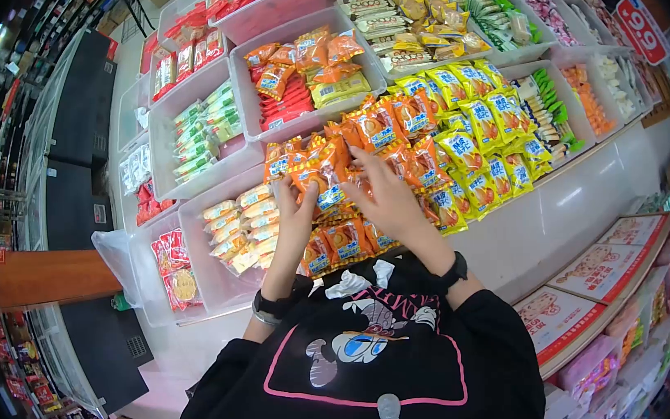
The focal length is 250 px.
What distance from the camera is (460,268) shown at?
290 mm

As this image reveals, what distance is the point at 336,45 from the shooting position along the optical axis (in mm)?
463

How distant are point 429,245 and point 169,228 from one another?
2.510 feet

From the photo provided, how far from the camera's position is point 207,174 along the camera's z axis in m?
0.584

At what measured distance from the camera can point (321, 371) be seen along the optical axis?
0.188 metres

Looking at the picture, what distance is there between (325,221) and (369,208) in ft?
0.637

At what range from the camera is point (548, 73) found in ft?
1.610

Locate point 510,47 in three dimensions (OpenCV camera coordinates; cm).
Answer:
(50.2, -46.9, 48.0)

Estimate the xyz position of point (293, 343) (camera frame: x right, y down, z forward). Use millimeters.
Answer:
(-42, 135, 228)

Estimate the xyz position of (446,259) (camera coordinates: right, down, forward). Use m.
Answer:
(0.149, 0.066, 0.310)

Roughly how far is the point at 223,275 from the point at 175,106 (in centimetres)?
54.7

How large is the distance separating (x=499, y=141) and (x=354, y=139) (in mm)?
288

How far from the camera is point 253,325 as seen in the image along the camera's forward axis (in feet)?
1.138

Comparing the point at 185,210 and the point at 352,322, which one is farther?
the point at 185,210

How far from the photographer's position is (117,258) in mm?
794

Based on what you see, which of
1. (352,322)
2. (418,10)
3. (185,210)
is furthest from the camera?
(185,210)

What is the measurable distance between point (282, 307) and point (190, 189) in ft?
1.421

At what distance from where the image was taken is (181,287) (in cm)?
66.8

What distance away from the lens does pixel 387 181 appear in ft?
1.037

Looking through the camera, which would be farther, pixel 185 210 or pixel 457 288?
pixel 185 210

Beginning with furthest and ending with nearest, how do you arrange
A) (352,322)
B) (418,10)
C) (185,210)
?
(185,210), (418,10), (352,322)

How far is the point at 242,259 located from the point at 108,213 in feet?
7.483
